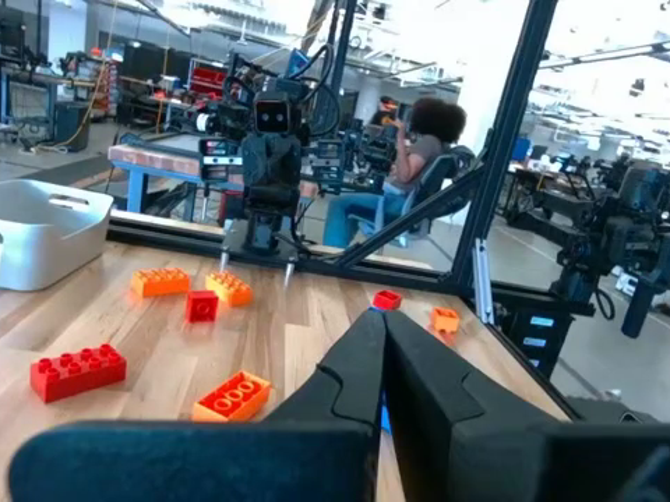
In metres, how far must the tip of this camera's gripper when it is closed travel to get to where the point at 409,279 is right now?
0.710

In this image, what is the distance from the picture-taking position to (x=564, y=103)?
4461 millimetres

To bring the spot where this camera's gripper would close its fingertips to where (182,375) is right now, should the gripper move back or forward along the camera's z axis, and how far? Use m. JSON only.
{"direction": "forward", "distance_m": 0.320}

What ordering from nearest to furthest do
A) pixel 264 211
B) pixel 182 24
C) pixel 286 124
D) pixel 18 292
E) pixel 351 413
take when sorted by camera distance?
pixel 351 413
pixel 18 292
pixel 286 124
pixel 264 211
pixel 182 24

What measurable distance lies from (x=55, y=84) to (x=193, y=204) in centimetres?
325.7

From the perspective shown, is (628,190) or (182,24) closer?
(628,190)

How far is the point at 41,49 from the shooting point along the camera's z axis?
4.192 meters

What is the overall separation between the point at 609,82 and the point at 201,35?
12.684 feet

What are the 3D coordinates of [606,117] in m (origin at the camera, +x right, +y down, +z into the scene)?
(2.695, -1.324, 4.387)

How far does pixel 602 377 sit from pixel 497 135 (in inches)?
97.55

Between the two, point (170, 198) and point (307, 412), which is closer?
point (307, 412)

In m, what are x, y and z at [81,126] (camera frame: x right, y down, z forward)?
(-2.386, -1.178, 4.307)

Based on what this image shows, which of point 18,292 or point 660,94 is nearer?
point 18,292

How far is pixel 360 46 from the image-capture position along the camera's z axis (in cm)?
435.1

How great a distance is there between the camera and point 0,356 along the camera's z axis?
0.400 meters

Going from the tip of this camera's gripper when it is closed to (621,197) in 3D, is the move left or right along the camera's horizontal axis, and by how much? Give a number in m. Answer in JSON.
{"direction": "right", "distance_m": 0.487}

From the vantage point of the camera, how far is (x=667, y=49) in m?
4.043

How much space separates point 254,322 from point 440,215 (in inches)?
15.83

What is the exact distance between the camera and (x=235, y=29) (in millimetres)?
3984

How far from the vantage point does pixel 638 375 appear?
2708mm

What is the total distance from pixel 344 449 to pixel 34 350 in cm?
47.9

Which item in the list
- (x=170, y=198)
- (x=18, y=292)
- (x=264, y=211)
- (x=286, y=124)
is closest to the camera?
(x=18, y=292)

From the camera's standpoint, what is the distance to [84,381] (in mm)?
378

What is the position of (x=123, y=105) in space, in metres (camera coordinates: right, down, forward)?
(-1.985, -1.370, 4.289)

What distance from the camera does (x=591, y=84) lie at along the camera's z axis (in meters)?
4.340

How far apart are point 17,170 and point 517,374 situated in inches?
172.55

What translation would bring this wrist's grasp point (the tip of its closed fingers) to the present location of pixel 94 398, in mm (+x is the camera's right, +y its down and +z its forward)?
(-212, 102, 266)
